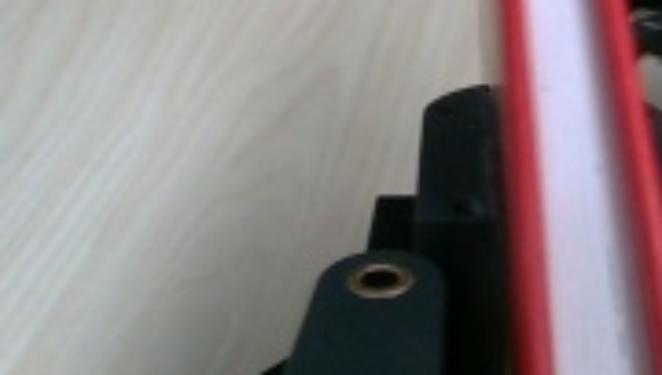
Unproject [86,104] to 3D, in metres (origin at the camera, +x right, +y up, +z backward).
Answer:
(-0.101, 0.036, -0.354)

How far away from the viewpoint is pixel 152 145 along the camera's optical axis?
345 mm

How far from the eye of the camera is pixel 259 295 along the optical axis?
12.21 inches

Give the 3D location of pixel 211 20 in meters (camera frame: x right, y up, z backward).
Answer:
(-0.055, 0.079, -0.382)

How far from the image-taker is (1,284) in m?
0.311

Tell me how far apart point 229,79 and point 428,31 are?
9.8 cm

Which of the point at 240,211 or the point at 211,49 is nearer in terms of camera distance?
the point at 240,211

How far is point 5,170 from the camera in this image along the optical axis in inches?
13.22

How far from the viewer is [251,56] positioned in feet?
1.217

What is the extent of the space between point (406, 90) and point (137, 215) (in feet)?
0.413

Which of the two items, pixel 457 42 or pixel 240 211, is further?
pixel 457 42

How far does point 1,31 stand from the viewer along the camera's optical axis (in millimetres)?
373

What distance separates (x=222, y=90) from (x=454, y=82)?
0.105 m

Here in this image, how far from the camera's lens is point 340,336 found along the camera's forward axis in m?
0.068

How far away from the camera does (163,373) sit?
0.967 ft

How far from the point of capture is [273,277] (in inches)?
12.35

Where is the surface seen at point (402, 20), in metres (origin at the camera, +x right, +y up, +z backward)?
(0.036, 0.082, -0.387)

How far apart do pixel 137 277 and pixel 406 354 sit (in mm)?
259

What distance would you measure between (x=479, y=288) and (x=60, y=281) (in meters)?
0.257

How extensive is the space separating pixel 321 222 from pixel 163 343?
0.073m
